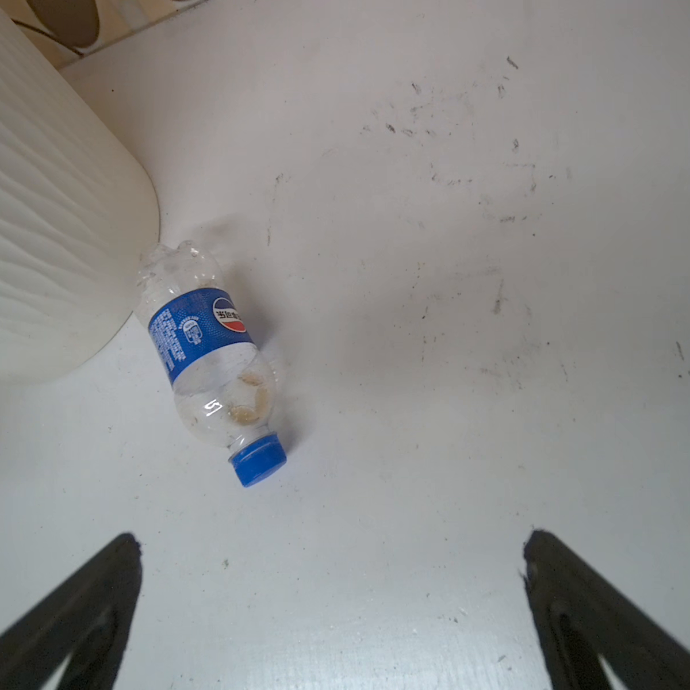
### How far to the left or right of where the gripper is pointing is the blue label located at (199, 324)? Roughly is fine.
8 cm to the left

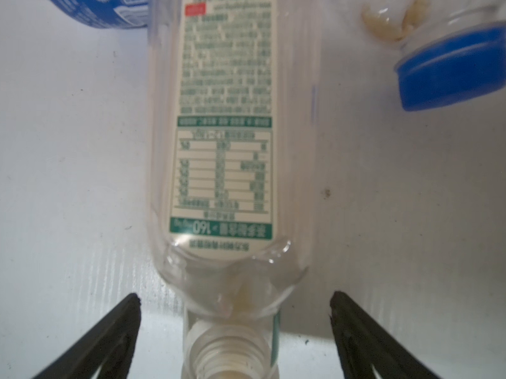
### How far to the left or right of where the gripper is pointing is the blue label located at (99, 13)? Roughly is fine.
7 cm to the left

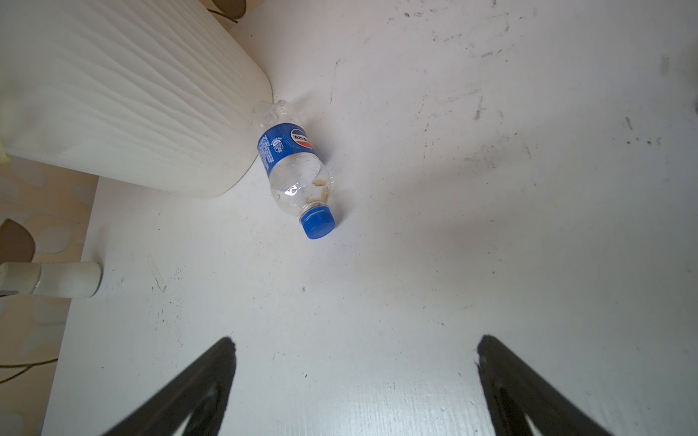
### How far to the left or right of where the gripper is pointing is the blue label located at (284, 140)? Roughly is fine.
7 cm to the left

